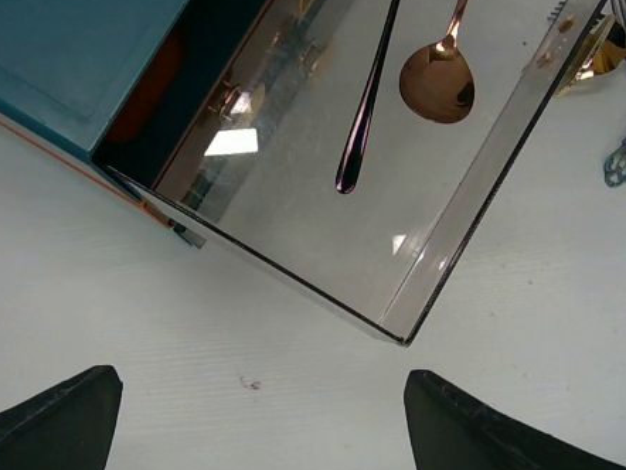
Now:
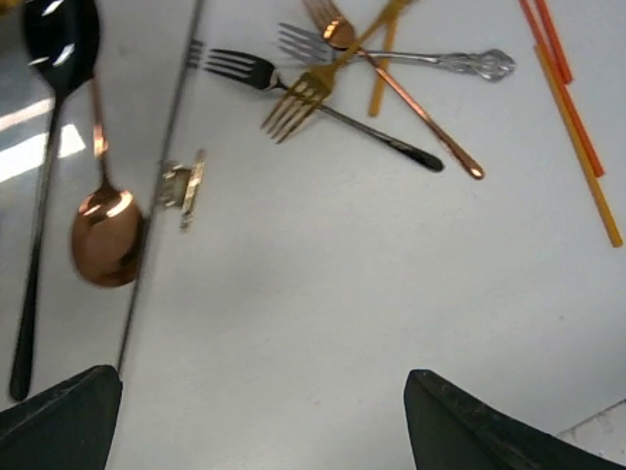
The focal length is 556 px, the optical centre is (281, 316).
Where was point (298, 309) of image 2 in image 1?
[535, 276]
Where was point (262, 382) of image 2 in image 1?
[477, 336]
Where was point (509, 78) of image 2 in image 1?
out of view
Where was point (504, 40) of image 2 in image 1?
out of view
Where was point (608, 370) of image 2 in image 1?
out of view
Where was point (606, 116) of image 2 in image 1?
out of view
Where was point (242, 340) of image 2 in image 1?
[471, 288]
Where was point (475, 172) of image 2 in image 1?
out of view
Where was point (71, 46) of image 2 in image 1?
out of view
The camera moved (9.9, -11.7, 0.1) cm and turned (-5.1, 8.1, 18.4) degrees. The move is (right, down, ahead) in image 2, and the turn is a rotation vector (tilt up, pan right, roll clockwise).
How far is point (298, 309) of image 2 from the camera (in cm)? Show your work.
Same point in image 1: (535, 276)
Lens distortion: small
With the camera's turn undone = (535, 276) rotated by (5.1, -8.1, -18.4) degrees = (418, 166)
Shift in y = 166 - 309 = -143 px
Pixels from centre = 166 - 316 = -150 px
Depth = (focal length * move down - pixels from centre * move ahead) / shift = (556 * (-11.7) - (-150) * 0.1) / (-143) = (-6505.2 - (-15)) / (-143) = -6490.2 / (-143) = 45.4 cm
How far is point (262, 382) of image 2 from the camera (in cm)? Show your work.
Same point in image 1: (477, 336)
Lens distortion: small
With the camera's turn undone = (477, 336) rotated by (5.1, -8.1, -18.4) degrees = (383, 239)
Shift in y = 239 - 382 = -143 px
Pixels from centre = 239 - 316 = -77 px
Depth = (focal length * move down - pixels from centre * move ahead) / shift = (556 * (-11.7) - (-77) * 0.1) / (-143) = (-6505.2 - (-7.7)) / (-143) = -6497.5 / (-143) = 45.4 cm
